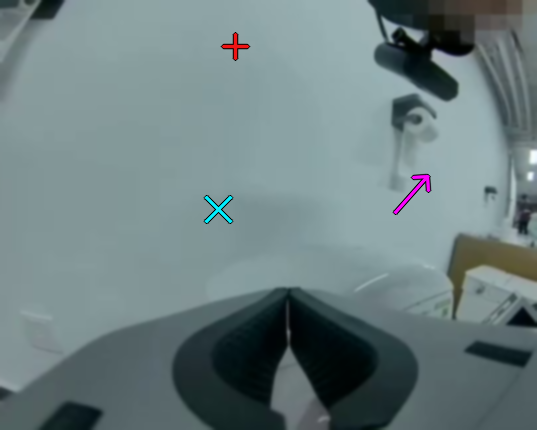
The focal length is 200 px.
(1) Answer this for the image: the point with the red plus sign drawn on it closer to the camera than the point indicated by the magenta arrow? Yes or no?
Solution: Yes
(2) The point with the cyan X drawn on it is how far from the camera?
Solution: 39.1 centimeters
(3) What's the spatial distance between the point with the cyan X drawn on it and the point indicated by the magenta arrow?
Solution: 84.2 centimeters
